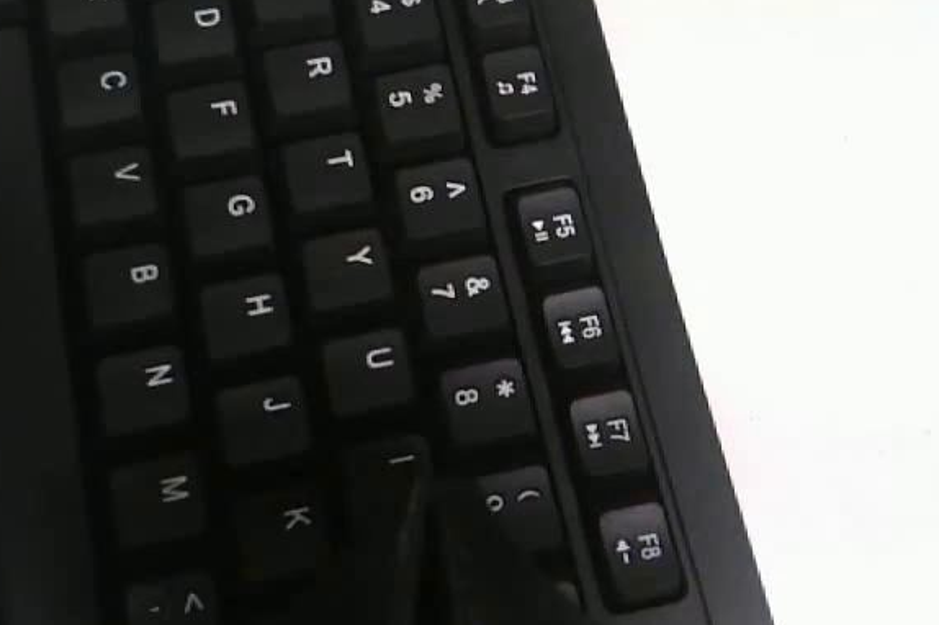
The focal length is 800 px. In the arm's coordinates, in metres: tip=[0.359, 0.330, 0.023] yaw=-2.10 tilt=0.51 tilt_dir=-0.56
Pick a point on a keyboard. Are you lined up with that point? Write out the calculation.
Keyboard: at (280, 236)
Spot straight below the gripper: (425, 568)
Gap right in the picture ≈ -0.027 m
Gap up in the picture ≈ 0.057 m
Picture right, in the arm's axes = (cos(yaw), sin(yaw)) = (cos(-2.10), sin(-2.10)) = (-0.505, -0.863)
Picture up, in the arm's axes = (-sin(yaw), cos(yaw)) = (0.863, -0.505)
Move = gap right · picture right + gap up · picture up = -0.027 · (-0.505, -0.863) + 0.057 · (0.863, -0.505) = (0.063, -0.005) m
New position = tip + move = (0.359, 0.330) + (0.063, -0.005) = (0.422, 0.325) m
Distance to move = √(0.063² + (-0.005)²) = 0.063 m
Lined up (within 0.02 m)? 0.063 ≥ 0.02, so no
